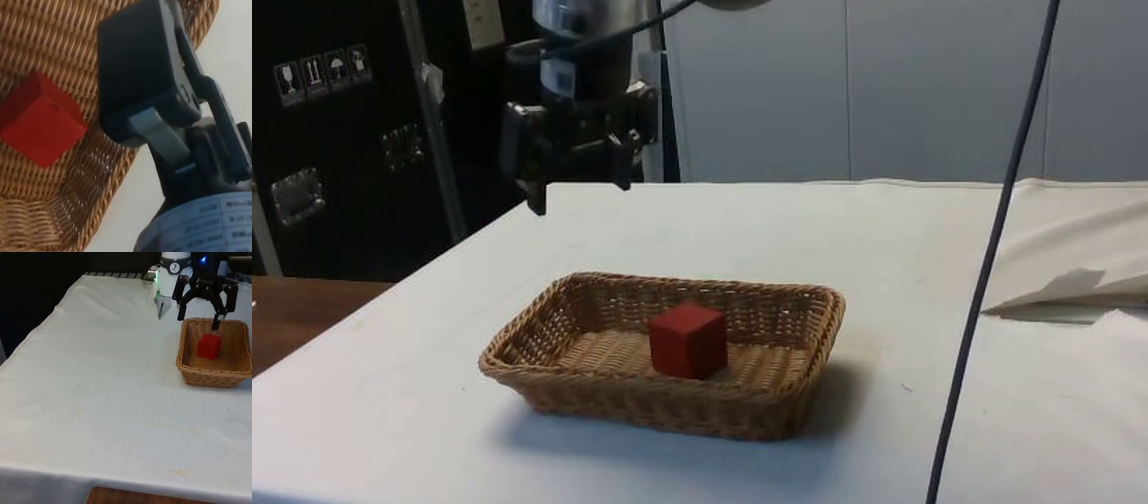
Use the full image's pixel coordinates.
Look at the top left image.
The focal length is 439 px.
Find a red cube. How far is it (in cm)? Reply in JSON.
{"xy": [40, 120], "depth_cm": 34.3}
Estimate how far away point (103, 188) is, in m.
0.395
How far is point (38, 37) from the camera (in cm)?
35.9
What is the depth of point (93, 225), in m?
0.409
